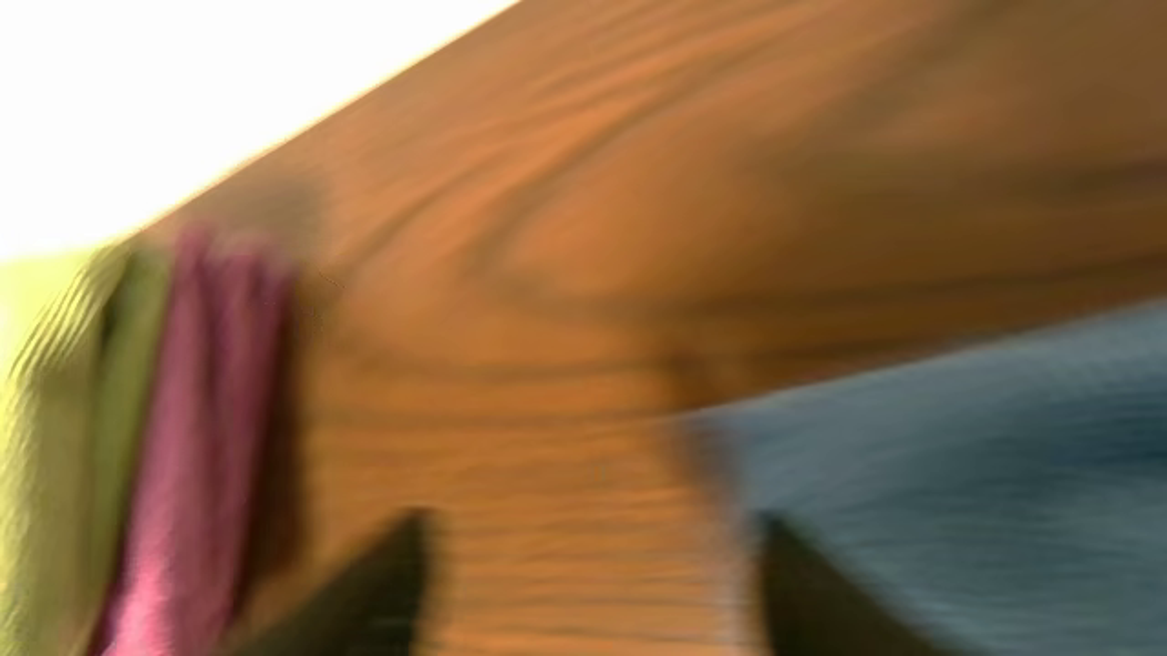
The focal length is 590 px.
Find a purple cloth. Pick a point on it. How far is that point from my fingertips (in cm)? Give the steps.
Where the fingertips would meet: at (582, 538), depth ≈ 9.5 cm
Purple cloth: at (172, 604), depth ≈ 17.4 cm
Forward = object depth − fingertip depth = 17.4 − 9.5 = 7.9 cm
Right of the fingertips ≈ -12.2 cm
Down from the fingertips ≈ 4.8 cm
Total distance = √(forward² + right² + down²) = √(7.9² + (-12.2)² + 4.8²) = 15.3 cm
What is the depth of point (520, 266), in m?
0.186
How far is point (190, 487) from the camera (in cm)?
18.7
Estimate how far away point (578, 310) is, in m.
0.171
